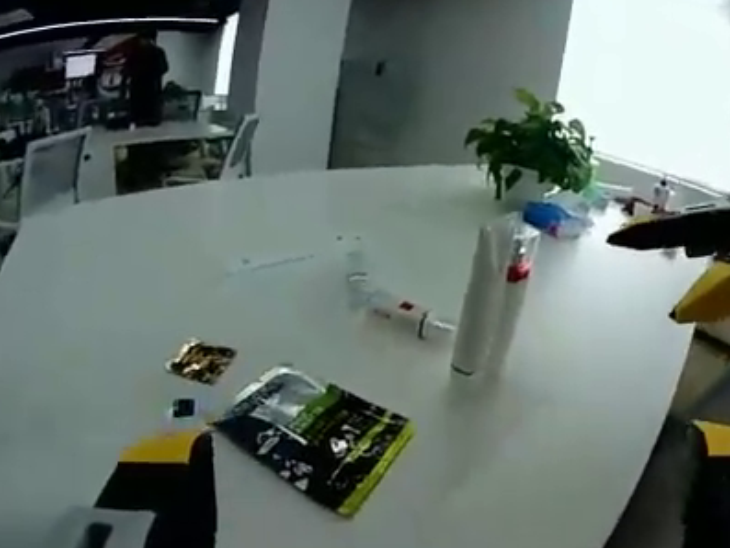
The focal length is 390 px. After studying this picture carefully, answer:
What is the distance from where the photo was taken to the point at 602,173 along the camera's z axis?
83.31 inches

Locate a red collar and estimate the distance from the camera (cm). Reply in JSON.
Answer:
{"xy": [519, 269], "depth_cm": 35.4}

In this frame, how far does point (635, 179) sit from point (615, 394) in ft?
7.291

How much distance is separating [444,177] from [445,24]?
7.456 ft

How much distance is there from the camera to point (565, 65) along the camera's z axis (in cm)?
212.9

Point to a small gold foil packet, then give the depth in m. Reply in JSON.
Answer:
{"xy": [201, 361], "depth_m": 0.398}

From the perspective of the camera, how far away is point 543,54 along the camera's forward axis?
2.222 metres

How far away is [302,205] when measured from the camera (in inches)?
36.65

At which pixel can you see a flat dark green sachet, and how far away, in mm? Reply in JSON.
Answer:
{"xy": [319, 438], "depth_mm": 317}

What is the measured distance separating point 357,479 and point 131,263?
52.8 centimetres

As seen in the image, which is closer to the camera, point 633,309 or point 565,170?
point 633,309

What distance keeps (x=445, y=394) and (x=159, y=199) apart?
0.866 metres

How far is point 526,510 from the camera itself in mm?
248

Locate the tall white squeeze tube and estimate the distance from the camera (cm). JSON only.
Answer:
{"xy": [479, 302], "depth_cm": 32.6}

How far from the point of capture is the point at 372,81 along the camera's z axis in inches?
141.11

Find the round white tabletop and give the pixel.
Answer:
[94,293]

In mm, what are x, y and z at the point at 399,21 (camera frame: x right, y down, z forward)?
(218, -2402, 3147)

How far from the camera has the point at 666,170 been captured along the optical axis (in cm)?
181.1

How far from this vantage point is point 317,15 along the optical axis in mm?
2599

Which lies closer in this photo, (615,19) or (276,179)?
(276,179)

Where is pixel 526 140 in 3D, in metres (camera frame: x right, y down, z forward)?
(0.442, -0.376, 0.972)

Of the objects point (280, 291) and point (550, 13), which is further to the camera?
point (550, 13)
